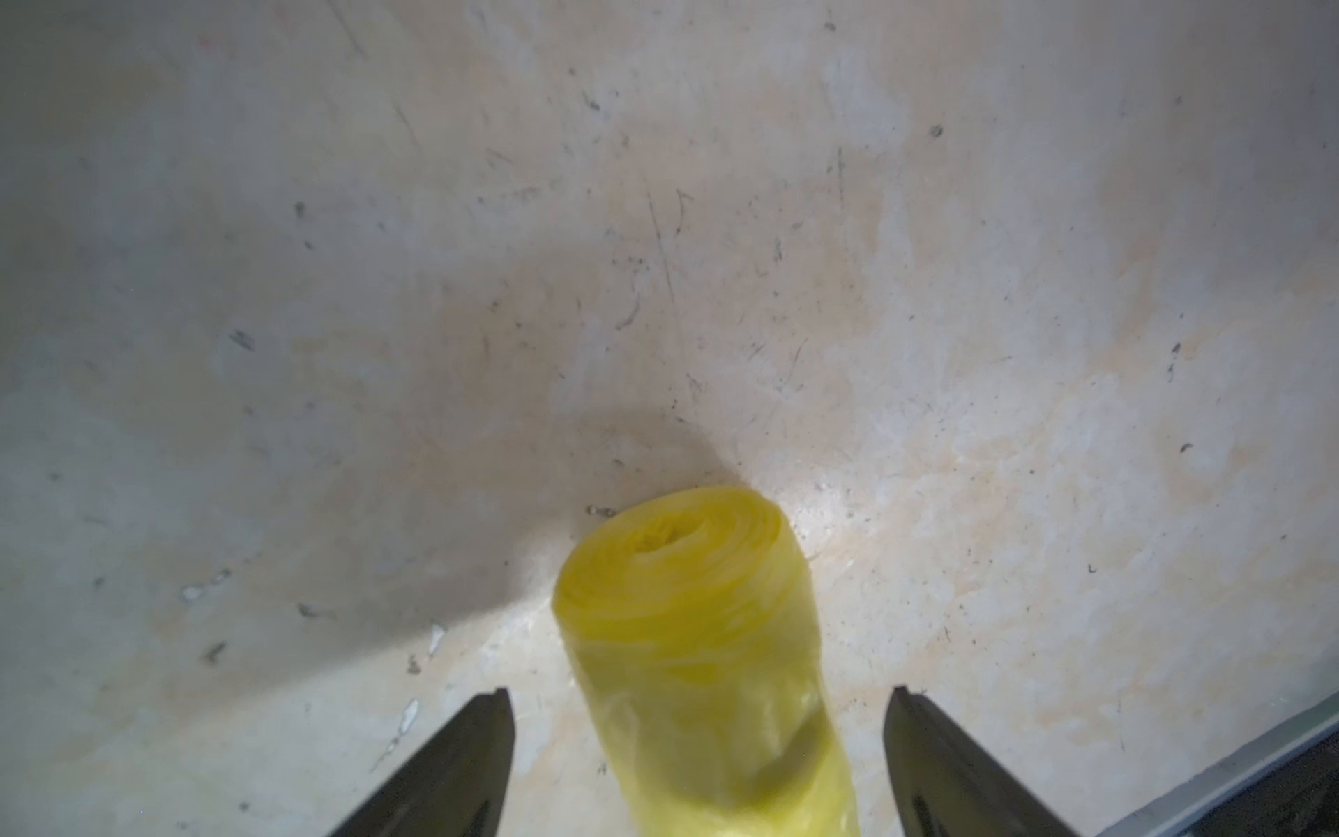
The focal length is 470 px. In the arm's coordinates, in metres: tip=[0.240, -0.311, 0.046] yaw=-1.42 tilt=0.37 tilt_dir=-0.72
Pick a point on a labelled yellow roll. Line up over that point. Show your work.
Labelled yellow roll: at (704, 768)
Spot straight below the gripper: (687, 709)
Offset right in the picture ≈ 0.000 m
Offset up in the picture ≈ -0.003 m
Picture right, in the arm's axes = (cos(yaw), sin(yaw)) = (cos(-1.42), sin(-1.42)) = (0.150, -0.989)
Picture up, in the arm's axes = (-sin(yaw), cos(yaw)) = (0.989, 0.150)
Move = offset right * picture right + offset up * picture up = 0.000 * (0.150, -0.989) + (-0.003) * (0.989, 0.150) = (-0.003, 0.000) m
New position = tip + move = (0.240, -0.311) + (-0.003, 0.000) = (0.237, -0.311) m
Distance to move = sqrt((-0.003)^2 + 0.000^2) = 0.003 m
Already lined up (within 0.02 m)? 0.003 < 0.02, so yes
